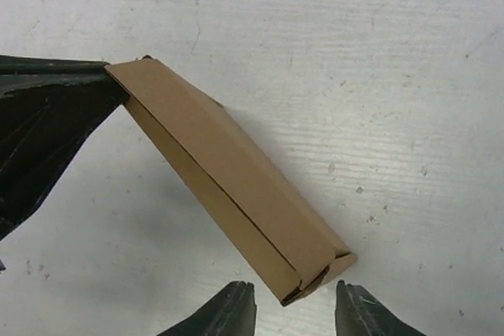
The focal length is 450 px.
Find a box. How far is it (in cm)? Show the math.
Location: (235, 188)
Endpoints: (137, 60), (322, 285)
Apparent size = sqrt((322 - 137)^2 + (285 - 60)^2) = 291 px
True size: about 13.0 cm
Distance from the camera = focal length * true size / apparent size = 450 * 13.0 / 291 = 20.1 cm
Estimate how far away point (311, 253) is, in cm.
18.1
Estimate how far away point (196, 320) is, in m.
0.10
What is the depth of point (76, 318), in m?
0.31
